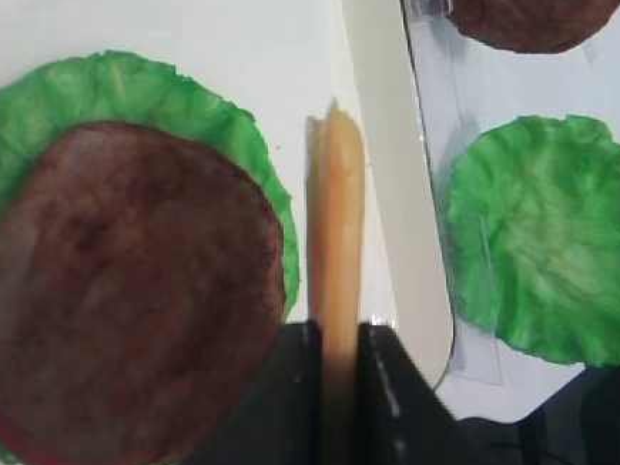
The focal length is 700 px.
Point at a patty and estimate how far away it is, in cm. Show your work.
Pixel: (126, 297)
Edge pixels: (22, 458), (218, 154)
Apparent size = √((218 − 22)² + (458 − 154)²) = 362 px
True size ≈ 9.1 cm
Distance from the camera = focal length × true size ÷ apparent size = 700 × 9.1 ÷ 362 = 17.6 cm
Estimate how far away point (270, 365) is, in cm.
10.0
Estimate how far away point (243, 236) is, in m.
0.202
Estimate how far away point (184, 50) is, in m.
0.237
